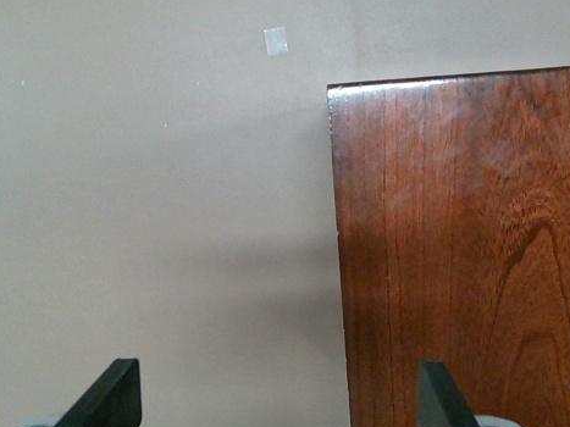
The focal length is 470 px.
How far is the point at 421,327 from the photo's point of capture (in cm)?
37.3

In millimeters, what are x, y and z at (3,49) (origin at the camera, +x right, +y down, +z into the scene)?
(-344, -201, 583)

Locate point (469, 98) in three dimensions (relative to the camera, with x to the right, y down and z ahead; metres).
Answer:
(0.136, -0.085, 0.339)

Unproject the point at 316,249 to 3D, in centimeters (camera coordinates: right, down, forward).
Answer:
(4.0, 4.4, 58.5)

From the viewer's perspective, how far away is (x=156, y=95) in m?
0.574

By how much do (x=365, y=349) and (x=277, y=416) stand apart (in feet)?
0.989

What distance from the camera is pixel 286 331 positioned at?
0.607 metres

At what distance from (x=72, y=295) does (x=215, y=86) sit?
327mm

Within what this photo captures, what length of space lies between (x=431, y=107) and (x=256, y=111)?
0.876ft

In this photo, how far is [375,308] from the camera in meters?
0.373

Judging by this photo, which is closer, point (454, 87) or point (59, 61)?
point (454, 87)

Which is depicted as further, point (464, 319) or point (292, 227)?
point (292, 227)

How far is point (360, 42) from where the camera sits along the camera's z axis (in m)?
0.539

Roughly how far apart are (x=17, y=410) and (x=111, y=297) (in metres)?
0.213

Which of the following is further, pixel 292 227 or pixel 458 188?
pixel 292 227

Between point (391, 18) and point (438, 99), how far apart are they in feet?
0.777

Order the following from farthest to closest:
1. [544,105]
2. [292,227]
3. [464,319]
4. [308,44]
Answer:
[292,227] > [308,44] > [464,319] > [544,105]

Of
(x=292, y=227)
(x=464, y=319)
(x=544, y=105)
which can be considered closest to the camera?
(x=544, y=105)

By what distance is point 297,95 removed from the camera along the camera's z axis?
0.557m

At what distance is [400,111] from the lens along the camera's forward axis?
34.5 cm

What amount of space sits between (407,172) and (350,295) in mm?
106

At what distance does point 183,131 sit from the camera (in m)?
0.578

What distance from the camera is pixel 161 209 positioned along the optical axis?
1.959 ft
